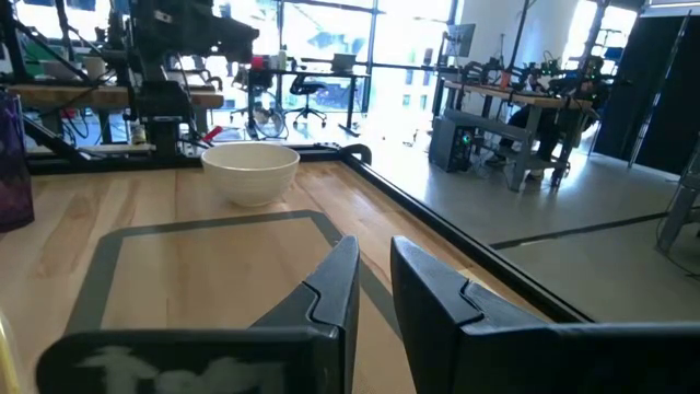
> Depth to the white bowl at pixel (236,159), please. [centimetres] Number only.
62.1
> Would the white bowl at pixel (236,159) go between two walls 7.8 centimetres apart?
No
